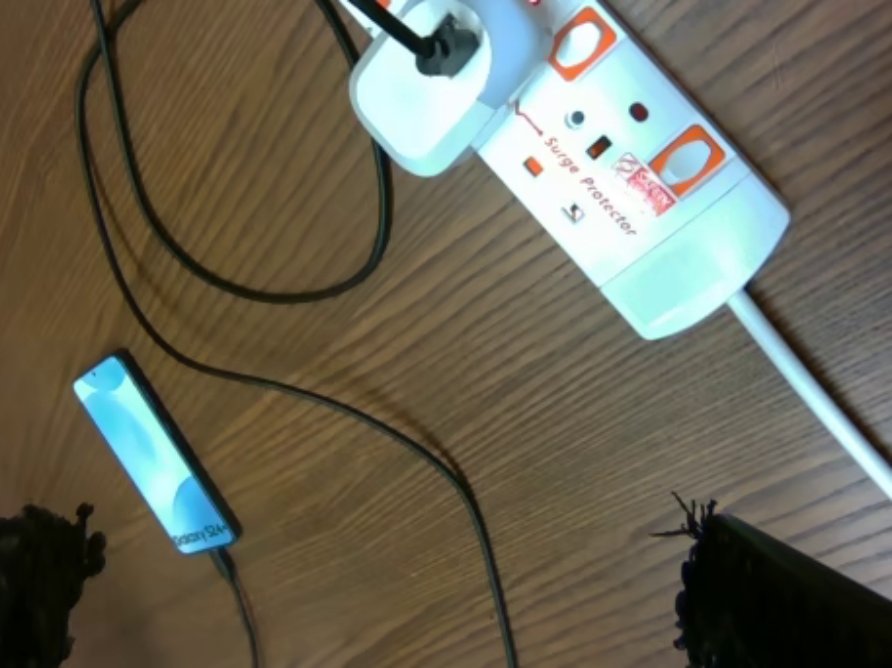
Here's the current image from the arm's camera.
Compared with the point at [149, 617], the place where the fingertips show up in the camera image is higher.
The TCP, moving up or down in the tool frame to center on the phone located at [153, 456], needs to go 209 mm down.
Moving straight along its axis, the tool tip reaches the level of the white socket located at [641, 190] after 148 mm.
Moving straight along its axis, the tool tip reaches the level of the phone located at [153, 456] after 296 mm.
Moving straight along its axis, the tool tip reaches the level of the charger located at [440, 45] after 147 mm.
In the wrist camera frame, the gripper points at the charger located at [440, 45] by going up.
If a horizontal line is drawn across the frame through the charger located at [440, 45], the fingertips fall below it.
